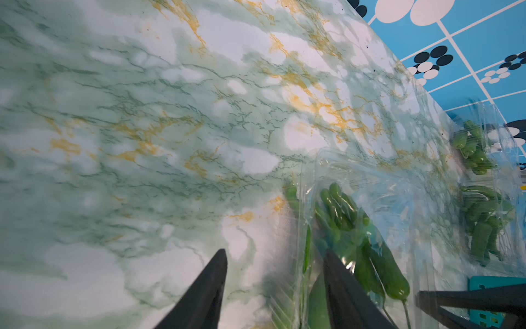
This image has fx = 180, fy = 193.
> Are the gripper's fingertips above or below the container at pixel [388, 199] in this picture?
The gripper's fingertips appear below the container at pixel [388, 199] in the picture.
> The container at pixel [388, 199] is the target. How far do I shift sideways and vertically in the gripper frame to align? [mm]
The sideways and vertical offset from the gripper's axis to the container at pixel [388, 199] is 167 mm right and 86 mm down.
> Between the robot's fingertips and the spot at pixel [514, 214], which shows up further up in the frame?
The spot at pixel [514, 214] is further up in the frame.
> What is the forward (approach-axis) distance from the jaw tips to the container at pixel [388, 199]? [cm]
14.7 cm in the pointing direction.
